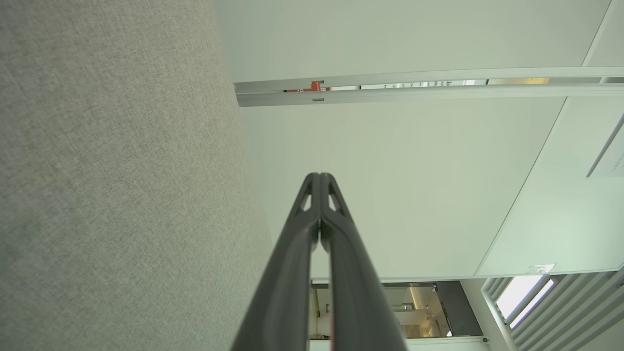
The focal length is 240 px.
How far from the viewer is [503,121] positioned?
2.335ft

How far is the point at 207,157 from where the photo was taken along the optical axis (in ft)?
0.899

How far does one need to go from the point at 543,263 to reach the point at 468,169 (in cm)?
75.4

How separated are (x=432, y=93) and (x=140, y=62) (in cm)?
71.0

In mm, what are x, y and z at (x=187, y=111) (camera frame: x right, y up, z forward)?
(-126, 57, 239)

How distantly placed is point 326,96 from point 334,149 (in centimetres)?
18.1

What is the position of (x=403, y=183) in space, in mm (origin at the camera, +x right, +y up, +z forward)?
(333, -57, 854)

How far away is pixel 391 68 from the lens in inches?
25.50

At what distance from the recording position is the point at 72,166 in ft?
0.431

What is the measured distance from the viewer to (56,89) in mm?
122

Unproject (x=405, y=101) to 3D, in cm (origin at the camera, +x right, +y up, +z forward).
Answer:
(27.8, 19.6, 69.6)

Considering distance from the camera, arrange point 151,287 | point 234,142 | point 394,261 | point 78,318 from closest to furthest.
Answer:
point 78,318 → point 151,287 → point 234,142 → point 394,261

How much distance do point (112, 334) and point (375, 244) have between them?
1.008 metres

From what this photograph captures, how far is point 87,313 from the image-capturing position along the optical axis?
5.37 inches

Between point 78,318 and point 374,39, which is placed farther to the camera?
point 374,39

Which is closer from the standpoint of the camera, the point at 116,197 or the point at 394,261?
the point at 116,197

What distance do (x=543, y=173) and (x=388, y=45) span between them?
2.440 ft

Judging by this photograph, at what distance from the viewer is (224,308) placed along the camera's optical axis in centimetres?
30.2

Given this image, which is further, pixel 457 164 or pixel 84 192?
pixel 457 164

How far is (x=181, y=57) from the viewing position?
0.756 feet

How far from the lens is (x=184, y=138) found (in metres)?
0.232

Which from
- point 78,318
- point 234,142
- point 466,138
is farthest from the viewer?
point 466,138

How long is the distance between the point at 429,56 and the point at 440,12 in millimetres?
101
